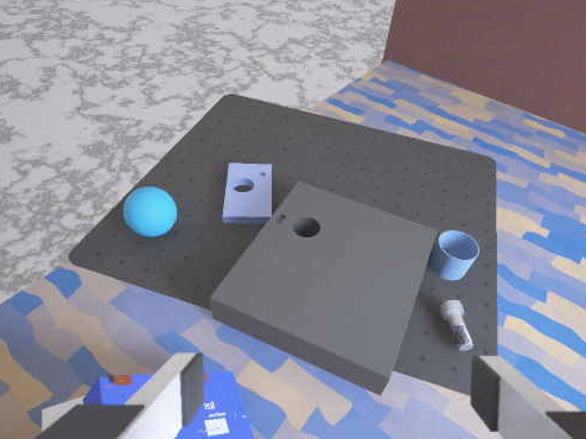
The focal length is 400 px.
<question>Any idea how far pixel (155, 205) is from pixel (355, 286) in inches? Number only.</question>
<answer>9.7</answer>
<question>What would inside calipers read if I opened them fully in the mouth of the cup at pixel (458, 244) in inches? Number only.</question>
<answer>1.8</answer>
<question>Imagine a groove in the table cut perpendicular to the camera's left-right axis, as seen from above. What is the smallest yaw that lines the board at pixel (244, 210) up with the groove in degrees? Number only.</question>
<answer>5</answer>
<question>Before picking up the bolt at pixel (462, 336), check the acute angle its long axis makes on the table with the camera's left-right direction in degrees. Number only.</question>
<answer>86</answer>
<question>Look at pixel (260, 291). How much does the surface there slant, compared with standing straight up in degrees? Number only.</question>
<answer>90</answer>
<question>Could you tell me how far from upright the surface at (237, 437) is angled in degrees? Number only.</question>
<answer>55</answer>
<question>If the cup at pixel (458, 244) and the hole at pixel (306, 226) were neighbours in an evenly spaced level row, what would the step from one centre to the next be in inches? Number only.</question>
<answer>7.3</answer>
